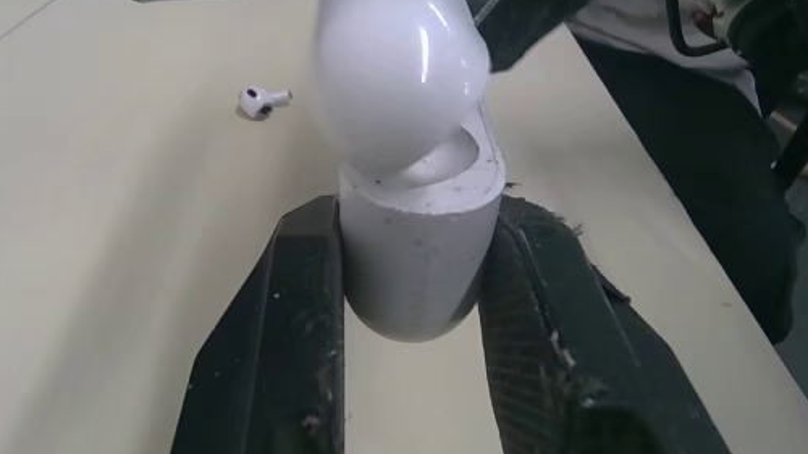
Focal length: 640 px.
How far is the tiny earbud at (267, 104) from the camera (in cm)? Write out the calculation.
Real span ≈ 3.0 cm
Endpoints: (239, 104), (290, 104)
Apparent span = 290 − 239 = 51 px
Distance from the camera = focal length × real span / apparent span = 640 × 3.0 / 51 = 37.6 cm
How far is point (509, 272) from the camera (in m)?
0.075
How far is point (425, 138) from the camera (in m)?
0.068
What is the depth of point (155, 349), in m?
0.215
